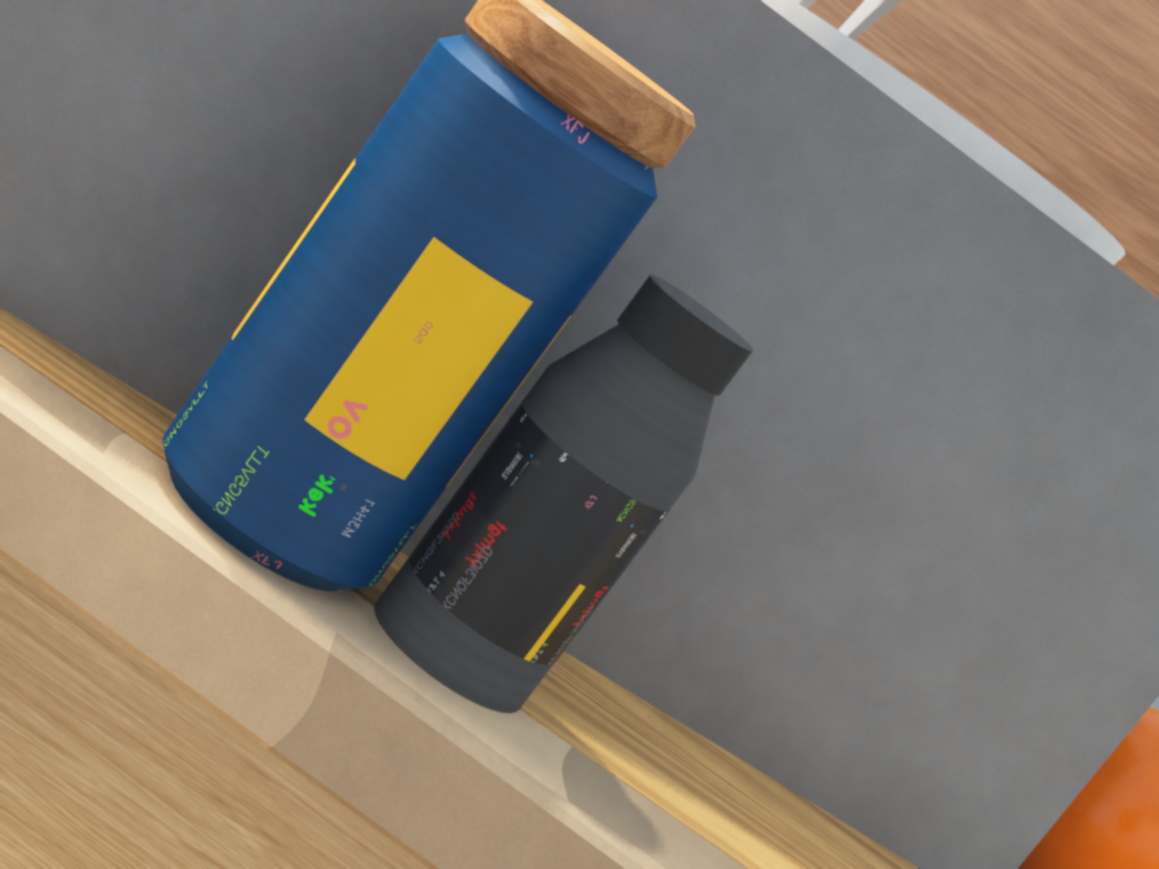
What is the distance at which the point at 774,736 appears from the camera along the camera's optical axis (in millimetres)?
610

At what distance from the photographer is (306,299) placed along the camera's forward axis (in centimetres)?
48.5

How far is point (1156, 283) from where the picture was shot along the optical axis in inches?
121.76

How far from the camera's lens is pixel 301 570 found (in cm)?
49.3

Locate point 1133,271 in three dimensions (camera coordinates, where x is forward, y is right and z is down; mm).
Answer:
(3097, 788, -232)

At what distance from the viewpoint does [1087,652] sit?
2.022 feet

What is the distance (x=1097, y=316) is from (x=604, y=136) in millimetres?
175

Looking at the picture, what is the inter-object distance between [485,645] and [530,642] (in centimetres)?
1.1

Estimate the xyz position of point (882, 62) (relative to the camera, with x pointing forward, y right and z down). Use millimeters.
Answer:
(611, 85, -105)

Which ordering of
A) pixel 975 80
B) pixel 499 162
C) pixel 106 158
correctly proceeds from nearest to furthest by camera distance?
pixel 499 162 < pixel 106 158 < pixel 975 80

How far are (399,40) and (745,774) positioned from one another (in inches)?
8.70

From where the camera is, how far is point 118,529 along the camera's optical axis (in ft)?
1.585

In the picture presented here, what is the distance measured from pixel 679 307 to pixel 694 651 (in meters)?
0.136

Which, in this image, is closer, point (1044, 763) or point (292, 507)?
point (292, 507)

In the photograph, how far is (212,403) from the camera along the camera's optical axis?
1.624 feet

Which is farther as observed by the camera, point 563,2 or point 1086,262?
point 1086,262

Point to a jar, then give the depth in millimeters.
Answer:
(422, 294), 476 millimeters

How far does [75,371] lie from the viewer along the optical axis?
1.746 ft
